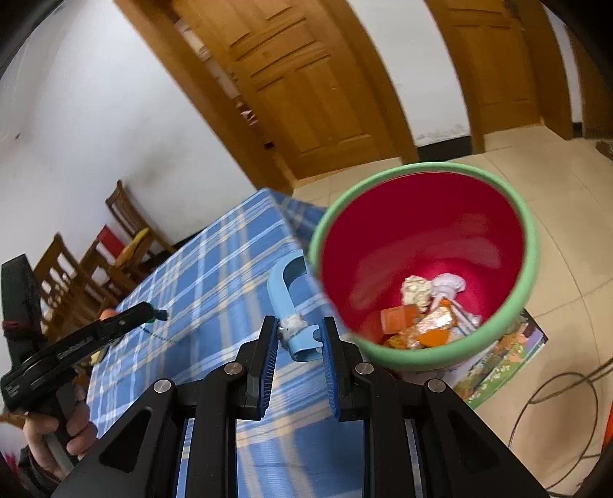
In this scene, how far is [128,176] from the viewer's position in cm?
138.7

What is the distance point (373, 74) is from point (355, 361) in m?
1.202

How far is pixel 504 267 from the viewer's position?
21.1 centimetres

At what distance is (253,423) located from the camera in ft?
0.467

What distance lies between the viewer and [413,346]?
1.016 ft

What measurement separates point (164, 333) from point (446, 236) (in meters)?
0.442

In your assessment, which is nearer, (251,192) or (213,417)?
(213,417)

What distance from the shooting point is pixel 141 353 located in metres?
0.278

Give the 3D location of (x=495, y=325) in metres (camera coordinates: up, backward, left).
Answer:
(-0.044, -0.119, -0.135)

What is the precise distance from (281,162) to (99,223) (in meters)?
1.934

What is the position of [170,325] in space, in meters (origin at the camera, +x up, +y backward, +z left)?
(-0.088, -0.284, 0.181)

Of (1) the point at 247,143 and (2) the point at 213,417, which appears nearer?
(2) the point at 213,417

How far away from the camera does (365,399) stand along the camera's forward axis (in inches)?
2.61

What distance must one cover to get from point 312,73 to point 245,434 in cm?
151.3

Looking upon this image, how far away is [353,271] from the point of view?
0.333m

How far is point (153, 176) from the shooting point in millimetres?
1395

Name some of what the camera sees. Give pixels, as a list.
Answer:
- printed box (502,360)
- cable (597,413)

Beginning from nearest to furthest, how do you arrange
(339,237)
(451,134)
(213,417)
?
(213,417), (339,237), (451,134)
